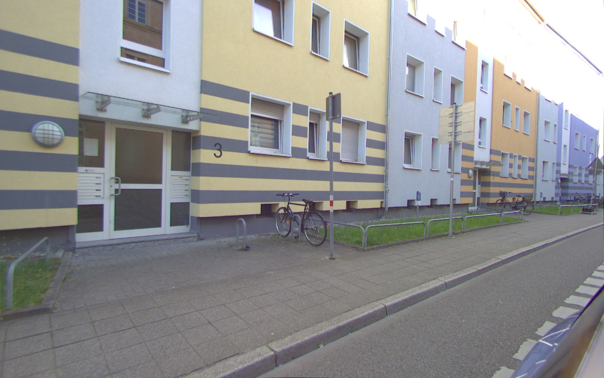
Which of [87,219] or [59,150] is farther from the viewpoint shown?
[87,219]

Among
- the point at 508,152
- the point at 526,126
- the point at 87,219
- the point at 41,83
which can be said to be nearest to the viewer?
the point at 41,83

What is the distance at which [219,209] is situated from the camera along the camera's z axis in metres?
6.83

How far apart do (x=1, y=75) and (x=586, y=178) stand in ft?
124

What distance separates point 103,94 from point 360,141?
7365mm

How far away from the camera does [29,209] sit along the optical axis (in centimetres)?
475

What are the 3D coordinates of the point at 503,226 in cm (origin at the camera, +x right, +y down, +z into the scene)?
(690, 133, 1050)

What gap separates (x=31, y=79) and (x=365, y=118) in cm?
826

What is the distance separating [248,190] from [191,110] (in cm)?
211

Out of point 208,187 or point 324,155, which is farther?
point 324,155

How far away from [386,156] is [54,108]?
9.18 meters

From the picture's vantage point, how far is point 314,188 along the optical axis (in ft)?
28.6

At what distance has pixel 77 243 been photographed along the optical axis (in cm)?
534

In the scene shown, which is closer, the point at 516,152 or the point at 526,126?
the point at 516,152

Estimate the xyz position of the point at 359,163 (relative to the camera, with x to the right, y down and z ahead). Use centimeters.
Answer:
(197, -69, 1001)

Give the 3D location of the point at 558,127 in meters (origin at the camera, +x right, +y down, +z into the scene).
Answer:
(19.49, -4.18, 23.39)

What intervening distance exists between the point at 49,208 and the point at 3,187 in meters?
0.61

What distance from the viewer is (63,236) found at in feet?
16.9

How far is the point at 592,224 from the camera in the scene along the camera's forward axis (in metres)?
12.4

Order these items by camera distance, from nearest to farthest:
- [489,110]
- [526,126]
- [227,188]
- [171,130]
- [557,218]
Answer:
[171,130]
[227,188]
[557,218]
[489,110]
[526,126]

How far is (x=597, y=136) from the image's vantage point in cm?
2915

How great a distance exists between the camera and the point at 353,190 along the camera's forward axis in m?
9.84

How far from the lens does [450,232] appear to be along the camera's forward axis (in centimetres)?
864
